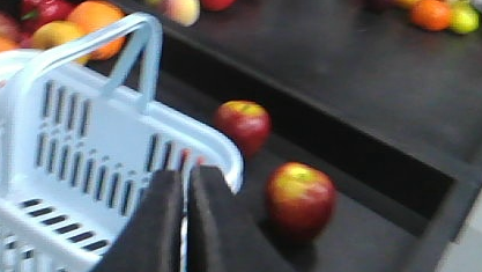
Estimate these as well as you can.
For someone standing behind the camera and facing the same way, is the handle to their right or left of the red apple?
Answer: left
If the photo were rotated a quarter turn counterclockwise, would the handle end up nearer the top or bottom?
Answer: bottom
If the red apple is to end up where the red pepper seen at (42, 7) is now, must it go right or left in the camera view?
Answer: left
